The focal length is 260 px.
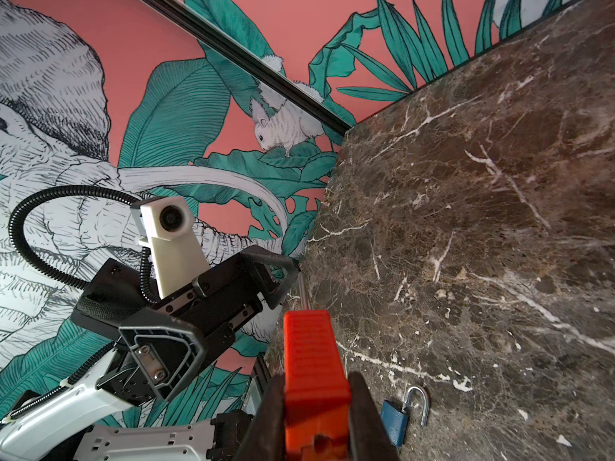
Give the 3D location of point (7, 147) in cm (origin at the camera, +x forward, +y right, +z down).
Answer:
(56.7, -63.2, -16.4)

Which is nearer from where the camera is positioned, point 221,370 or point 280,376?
point 280,376

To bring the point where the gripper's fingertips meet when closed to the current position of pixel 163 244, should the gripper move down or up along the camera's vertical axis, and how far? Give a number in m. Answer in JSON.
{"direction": "up", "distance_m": 0.042}

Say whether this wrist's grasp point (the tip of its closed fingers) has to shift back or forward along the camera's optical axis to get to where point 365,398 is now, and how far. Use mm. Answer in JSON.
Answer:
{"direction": "back", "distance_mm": 20}

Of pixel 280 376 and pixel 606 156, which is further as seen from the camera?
pixel 606 156

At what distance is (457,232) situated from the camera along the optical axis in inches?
13.67

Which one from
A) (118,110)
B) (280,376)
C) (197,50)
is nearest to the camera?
(280,376)

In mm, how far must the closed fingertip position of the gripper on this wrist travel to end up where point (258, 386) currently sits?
715

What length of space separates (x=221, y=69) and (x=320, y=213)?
18.21 inches

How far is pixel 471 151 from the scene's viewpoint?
37.6 cm

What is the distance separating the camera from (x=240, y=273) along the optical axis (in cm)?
26.6

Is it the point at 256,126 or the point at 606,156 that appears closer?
the point at 606,156

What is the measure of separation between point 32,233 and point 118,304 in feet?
1.759

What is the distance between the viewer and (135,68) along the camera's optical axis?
0.654 m

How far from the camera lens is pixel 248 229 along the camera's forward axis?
769 mm

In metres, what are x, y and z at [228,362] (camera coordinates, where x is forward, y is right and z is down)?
(0.759, -0.233, 0.366)

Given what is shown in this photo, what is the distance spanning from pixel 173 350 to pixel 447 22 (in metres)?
0.594

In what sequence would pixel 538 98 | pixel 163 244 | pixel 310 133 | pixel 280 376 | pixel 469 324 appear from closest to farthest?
pixel 280 376 → pixel 163 244 → pixel 469 324 → pixel 538 98 → pixel 310 133

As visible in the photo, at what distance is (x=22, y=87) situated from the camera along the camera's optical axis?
0.574 m

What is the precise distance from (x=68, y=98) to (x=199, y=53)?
316 millimetres

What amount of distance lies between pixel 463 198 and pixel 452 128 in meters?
0.134

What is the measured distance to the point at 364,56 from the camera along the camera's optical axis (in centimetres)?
58.2

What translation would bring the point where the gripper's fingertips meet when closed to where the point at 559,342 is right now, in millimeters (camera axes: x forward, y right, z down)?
(126, 221, 39)

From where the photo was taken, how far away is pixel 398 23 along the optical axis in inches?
19.01

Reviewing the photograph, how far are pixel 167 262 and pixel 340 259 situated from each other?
1.333ft

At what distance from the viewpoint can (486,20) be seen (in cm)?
41.8

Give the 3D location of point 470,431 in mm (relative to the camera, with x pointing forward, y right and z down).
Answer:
(251, 165, 191)
